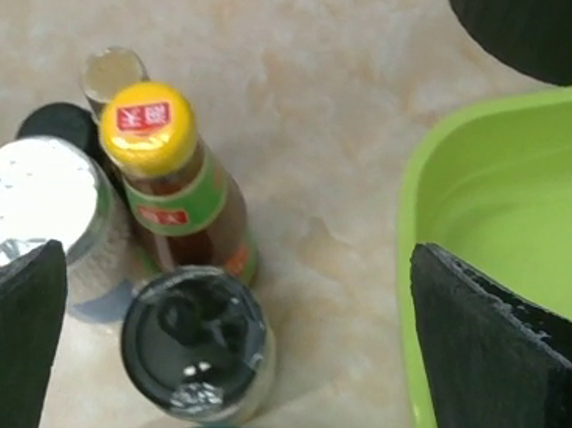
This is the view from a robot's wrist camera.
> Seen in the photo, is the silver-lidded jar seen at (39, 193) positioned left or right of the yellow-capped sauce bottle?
left
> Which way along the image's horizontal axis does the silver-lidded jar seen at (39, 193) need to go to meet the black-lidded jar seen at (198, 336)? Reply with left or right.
right
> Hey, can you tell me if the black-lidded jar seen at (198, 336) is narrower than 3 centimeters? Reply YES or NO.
NO
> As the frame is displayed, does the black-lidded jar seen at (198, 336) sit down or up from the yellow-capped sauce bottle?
down
